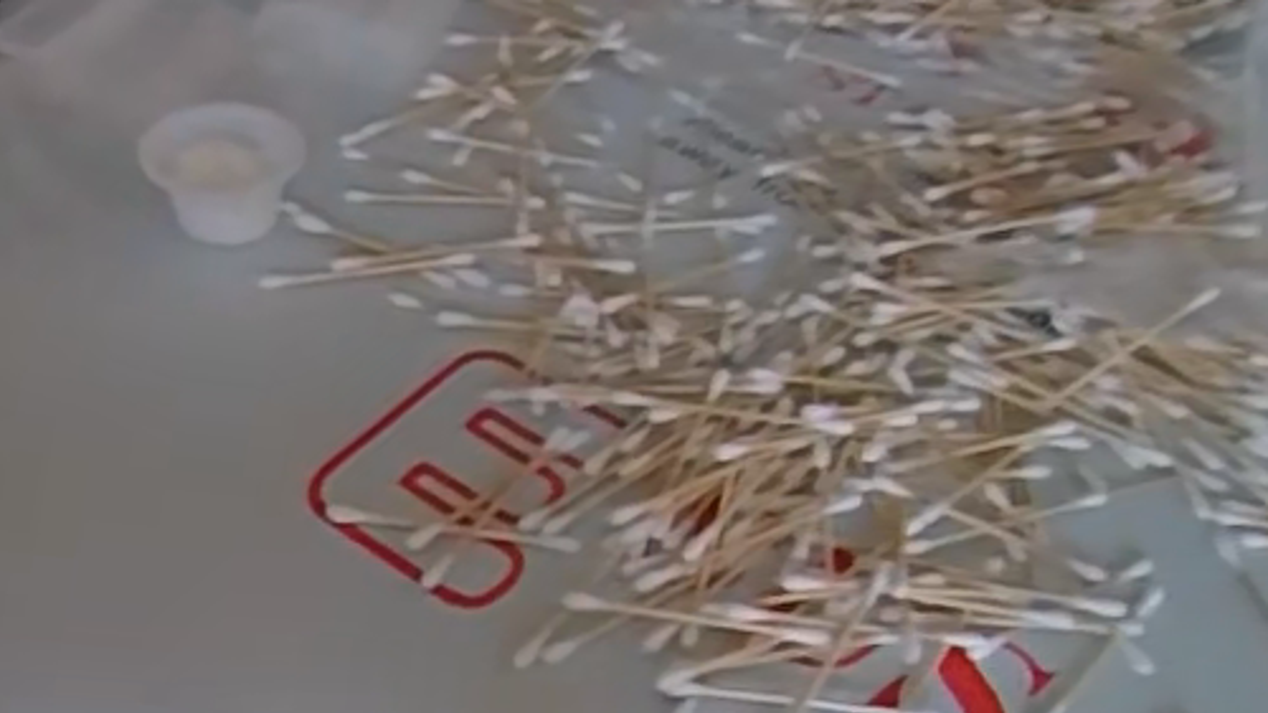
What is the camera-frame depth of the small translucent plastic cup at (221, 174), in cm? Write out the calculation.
Opposite edges: (136, 153), (306, 153)
Physical span parallel to the image plane ≈ 5.9 cm
Apparent span = 306 - 136 = 170 px
Focal length ≈ 1440 px
Distance = focal length × physical span / apparent span = 1440 × 5.9 / 170 = 50.0 cm
